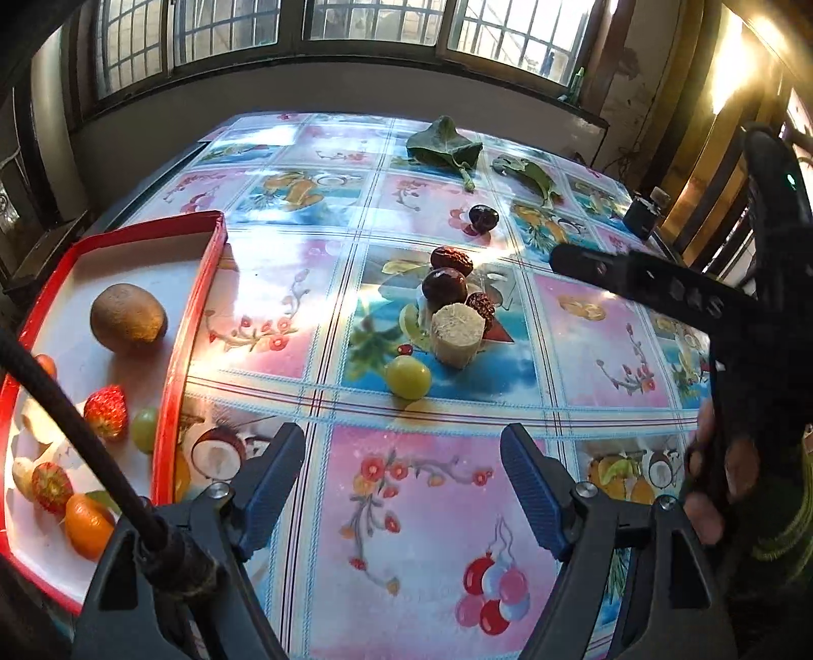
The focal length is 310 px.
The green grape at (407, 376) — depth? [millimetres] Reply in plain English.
The green grape at (407, 376) is at a depth of 157 mm.
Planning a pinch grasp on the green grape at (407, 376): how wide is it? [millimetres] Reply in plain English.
For the green grape at (407, 376), the width is 25 mm.
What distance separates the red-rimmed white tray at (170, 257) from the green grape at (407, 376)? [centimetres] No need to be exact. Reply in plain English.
The Euclidean distance from the red-rimmed white tray at (170, 257) to the green grape at (407, 376) measures 22 cm.
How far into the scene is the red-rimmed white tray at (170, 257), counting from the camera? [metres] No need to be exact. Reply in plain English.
In camera coordinates, the red-rimmed white tray at (170, 257) has a depth of 0.20 m.
